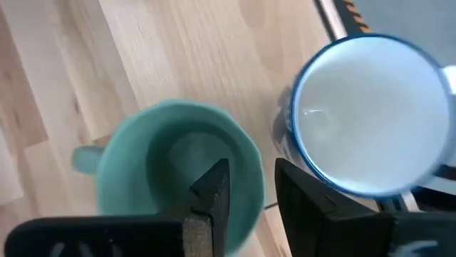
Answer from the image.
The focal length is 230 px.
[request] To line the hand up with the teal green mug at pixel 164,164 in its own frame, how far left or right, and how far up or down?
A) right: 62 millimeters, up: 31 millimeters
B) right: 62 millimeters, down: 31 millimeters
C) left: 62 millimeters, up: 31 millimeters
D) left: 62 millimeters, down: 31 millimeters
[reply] D
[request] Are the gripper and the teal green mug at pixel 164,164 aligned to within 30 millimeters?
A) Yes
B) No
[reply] B
